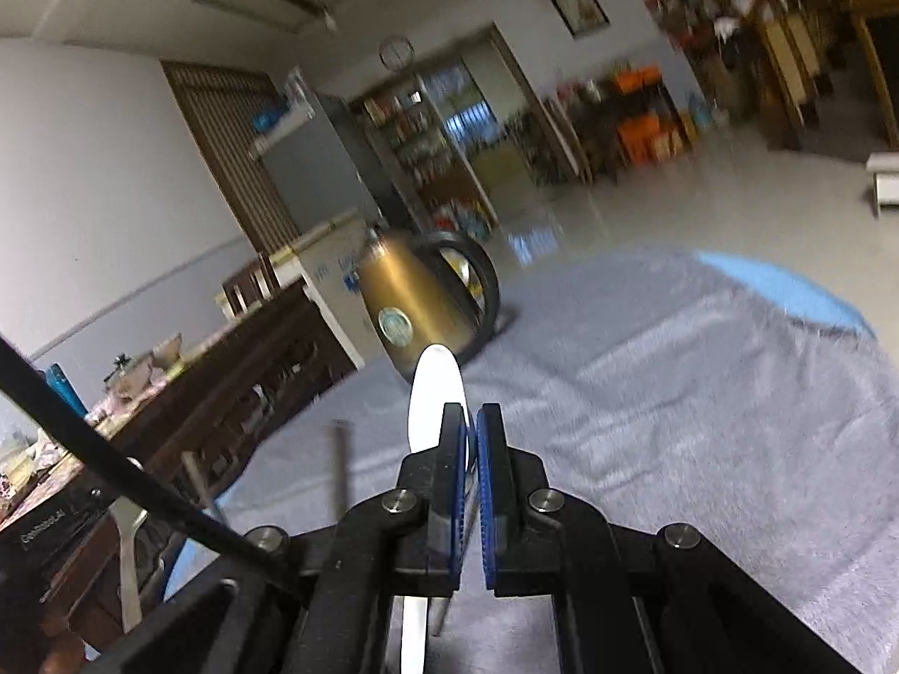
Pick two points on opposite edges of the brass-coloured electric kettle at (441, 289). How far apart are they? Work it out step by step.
Actual size ≈ 19.4 cm
Edges: (368, 312), (496, 273)
Apparent size = sqrt((496 - 368)^2 + (312 - 273)^2) = 134 px
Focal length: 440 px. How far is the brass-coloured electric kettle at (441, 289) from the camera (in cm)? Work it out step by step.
Distance from the camera = focal length * actual size / apparent size = 440 * 19.4 / 134 = 63.7 cm
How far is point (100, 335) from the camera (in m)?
1.29
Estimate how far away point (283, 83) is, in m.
3.75
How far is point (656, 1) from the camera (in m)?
3.67
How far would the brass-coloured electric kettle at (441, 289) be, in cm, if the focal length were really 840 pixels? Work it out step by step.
Distance from the camera = focal length * actual size / apparent size = 840 * 19.4 / 134 = 121.6 cm
